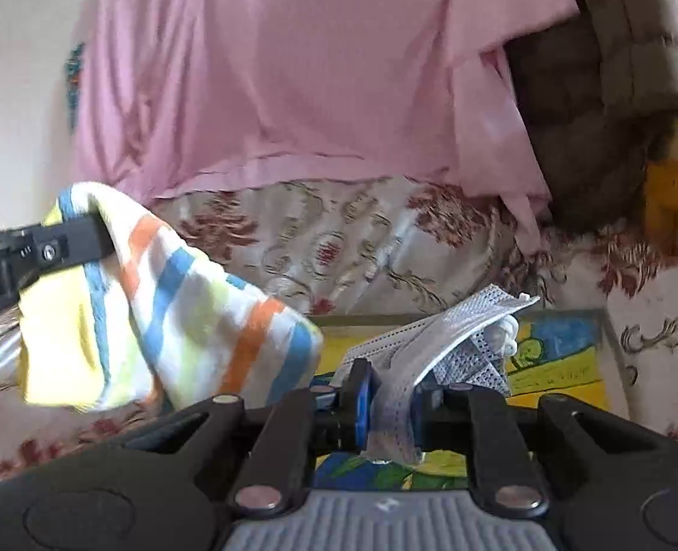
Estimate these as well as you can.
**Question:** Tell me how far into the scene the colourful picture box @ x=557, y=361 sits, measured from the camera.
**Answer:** Approximately 0.394 meters

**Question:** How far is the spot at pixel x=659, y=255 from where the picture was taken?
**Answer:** Approximately 0.390 meters

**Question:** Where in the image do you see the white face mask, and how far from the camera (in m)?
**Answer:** x=432, y=344, 0.122 meters

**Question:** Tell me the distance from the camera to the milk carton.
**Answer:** Milk carton not visible

